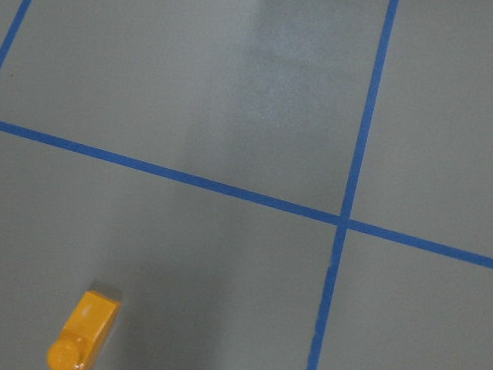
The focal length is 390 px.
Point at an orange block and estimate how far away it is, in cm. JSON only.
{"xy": [71, 355], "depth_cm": 32.0}
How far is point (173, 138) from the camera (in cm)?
41.1
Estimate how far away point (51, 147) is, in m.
0.408
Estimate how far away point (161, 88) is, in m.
0.422
